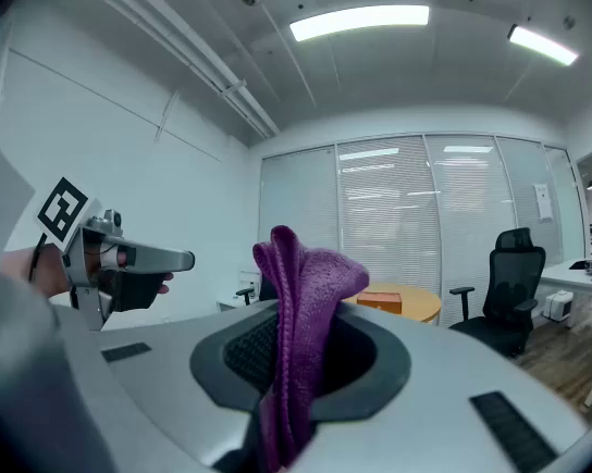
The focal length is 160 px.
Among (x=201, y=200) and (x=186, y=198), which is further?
(x=201, y=200)

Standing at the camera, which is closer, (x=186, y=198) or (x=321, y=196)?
(x=186, y=198)

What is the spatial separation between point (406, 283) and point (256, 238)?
1.939 metres

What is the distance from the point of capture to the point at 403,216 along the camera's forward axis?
157.4cm

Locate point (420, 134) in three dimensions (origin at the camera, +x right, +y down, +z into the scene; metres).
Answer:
(1.515, -1.233, 1.454)

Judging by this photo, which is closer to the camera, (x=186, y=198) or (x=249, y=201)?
(x=186, y=198)

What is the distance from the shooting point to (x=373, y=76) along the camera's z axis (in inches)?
66.33

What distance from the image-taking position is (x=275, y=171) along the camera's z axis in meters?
2.233

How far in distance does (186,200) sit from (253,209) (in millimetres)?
921

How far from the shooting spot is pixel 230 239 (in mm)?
2164

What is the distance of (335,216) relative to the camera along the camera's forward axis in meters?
1.888

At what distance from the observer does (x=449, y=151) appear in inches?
52.29

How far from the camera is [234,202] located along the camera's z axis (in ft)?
7.310

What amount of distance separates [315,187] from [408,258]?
1382 mm

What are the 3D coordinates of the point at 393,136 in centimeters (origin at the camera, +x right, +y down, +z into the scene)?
(119.1, -122.3, 159.9)

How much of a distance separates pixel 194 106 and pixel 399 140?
101.67 inches

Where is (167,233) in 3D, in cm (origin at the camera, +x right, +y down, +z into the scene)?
(-126.5, -0.9, 140.7)

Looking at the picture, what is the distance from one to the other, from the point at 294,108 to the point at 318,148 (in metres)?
0.953

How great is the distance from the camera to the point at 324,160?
196.9 centimetres

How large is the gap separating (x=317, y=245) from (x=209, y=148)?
1824 mm

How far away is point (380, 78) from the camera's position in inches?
64.86
